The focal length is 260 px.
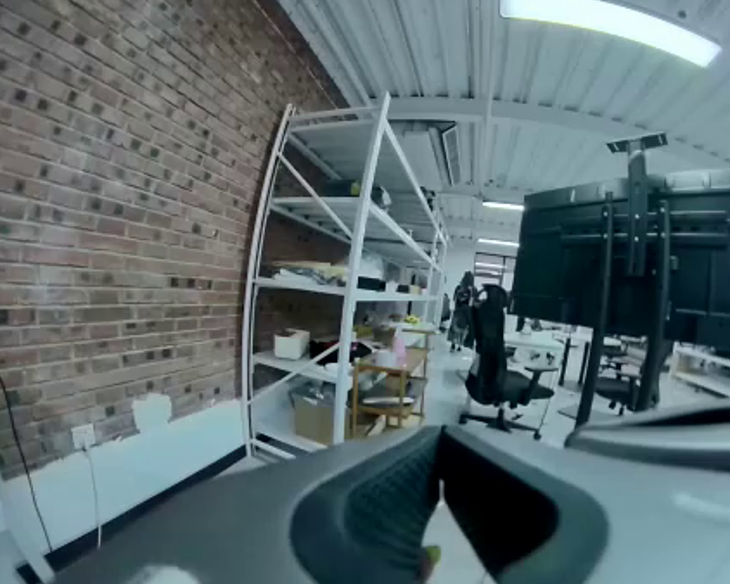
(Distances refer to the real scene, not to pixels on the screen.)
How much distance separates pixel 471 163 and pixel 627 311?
9.240 feet

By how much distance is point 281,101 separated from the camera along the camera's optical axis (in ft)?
4.174

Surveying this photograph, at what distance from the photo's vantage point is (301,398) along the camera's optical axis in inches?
51.32

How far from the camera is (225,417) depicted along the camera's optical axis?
4.154 ft

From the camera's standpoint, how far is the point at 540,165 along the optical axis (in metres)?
2.443

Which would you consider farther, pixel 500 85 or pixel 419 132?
pixel 419 132

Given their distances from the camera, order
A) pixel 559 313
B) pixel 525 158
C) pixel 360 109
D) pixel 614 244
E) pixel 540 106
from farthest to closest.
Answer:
pixel 525 158, pixel 540 106, pixel 360 109, pixel 559 313, pixel 614 244

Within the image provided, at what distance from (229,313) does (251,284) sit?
18.2 centimetres

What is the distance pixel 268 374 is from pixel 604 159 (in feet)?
11.865

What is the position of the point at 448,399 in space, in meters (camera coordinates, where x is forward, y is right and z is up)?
(2.350, 0.789, -1.076)

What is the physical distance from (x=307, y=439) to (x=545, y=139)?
3209 mm

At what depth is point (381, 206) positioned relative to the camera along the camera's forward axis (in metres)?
1.231

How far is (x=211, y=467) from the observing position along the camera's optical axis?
1.158m

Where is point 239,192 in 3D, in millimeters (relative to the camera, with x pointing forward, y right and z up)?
(1220, -617, 470)

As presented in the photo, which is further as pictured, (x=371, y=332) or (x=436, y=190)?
(x=436, y=190)

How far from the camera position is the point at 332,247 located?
6.650ft

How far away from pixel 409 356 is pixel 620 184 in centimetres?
138.4

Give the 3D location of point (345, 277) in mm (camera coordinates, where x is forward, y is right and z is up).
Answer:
(1190, -90, 66)

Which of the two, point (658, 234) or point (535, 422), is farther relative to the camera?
point (535, 422)

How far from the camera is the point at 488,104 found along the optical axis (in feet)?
5.298

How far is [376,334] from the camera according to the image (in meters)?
1.965

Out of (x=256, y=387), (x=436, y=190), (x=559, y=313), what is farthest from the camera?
(x=436, y=190)

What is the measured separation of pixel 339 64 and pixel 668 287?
222.2 centimetres
